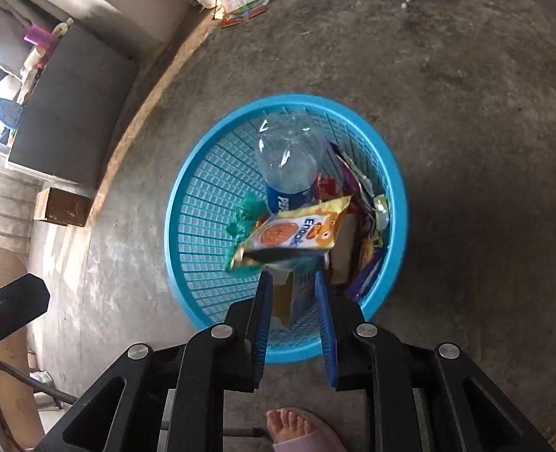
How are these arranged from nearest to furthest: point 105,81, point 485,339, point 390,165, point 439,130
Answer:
point 390,165
point 485,339
point 439,130
point 105,81

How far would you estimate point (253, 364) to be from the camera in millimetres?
73

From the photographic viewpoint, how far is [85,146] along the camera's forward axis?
0.785 metres

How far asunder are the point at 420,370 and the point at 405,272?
34.8cm

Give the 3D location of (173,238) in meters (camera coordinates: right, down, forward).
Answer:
(-0.118, 0.015, 0.287)

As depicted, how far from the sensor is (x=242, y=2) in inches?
25.01

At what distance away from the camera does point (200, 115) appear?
637 mm

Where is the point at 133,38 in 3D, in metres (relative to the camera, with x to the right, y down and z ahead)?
(-0.622, -0.769, 0.795)

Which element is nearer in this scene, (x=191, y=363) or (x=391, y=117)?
(x=191, y=363)

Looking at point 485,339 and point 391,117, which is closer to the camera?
point 485,339

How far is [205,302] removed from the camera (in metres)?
0.265

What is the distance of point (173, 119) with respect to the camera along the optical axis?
0.690 m

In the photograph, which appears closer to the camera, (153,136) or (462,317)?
(462,317)

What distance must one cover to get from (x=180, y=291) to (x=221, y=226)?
4.45 inches

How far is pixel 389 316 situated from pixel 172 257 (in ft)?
1.063

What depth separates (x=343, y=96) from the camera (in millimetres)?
467

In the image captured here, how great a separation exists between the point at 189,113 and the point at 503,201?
74.6 cm

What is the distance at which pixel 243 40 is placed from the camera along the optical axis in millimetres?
629

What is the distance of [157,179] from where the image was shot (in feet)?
2.204

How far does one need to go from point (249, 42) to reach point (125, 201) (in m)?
0.594

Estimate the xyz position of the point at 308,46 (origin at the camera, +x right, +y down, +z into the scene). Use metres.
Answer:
(0.065, -0.421, 0.525)

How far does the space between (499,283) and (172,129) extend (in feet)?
2.706

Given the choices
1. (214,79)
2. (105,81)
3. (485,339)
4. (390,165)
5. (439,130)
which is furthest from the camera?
(105,81)
